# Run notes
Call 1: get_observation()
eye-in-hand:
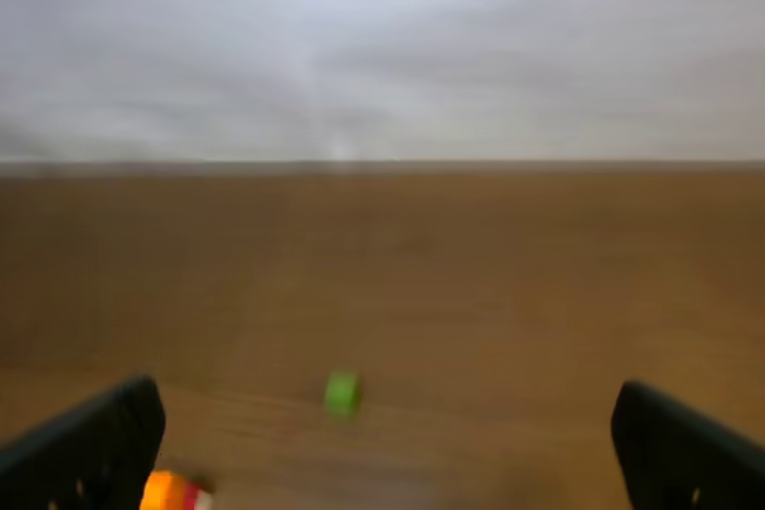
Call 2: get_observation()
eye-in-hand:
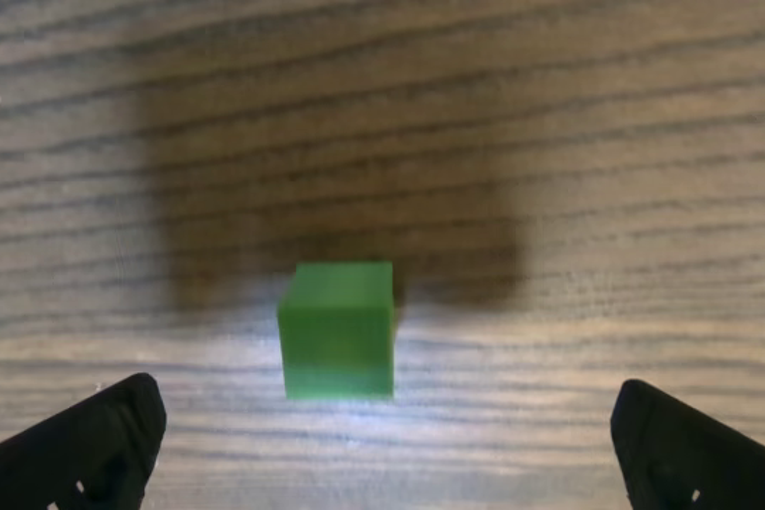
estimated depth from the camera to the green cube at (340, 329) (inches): 4
